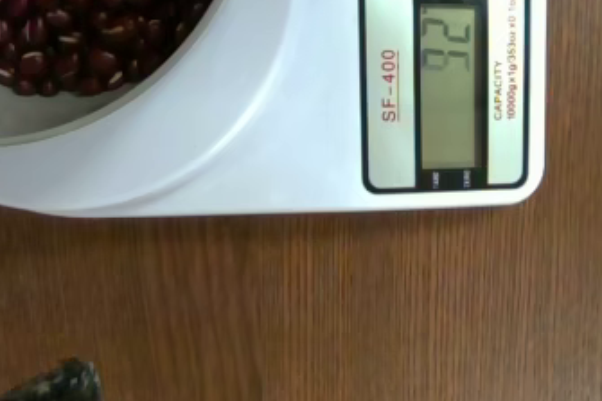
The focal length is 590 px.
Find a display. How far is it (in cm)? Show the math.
Position in the image: (450, 151)
Endpoints: (445, 5), (451, 169)
Apparent size = √((451 - 445)² + (169 - 5)²) = 164 px
Physical size ≈ 5.2 cm
Distance = focal length × physical size / apparent size = 590 × 5.2 / 164 = 18.7 cm
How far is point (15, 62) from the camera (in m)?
0.15
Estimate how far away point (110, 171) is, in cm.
16.9
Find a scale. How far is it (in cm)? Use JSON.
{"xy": [347, 96], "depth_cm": 18.4}
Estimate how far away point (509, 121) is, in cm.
19.4
